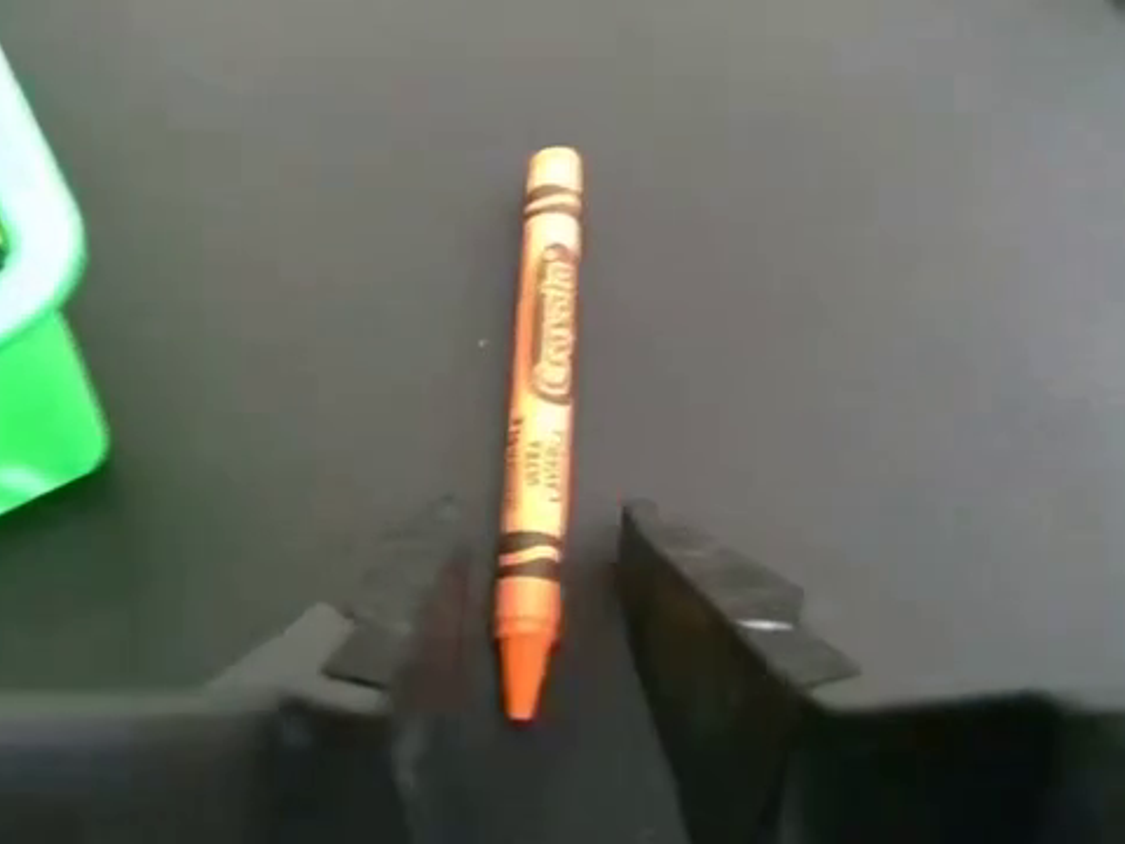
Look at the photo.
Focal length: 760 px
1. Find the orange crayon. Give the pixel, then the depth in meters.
<535, 402>, 0.109 metres
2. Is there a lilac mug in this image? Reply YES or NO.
NO
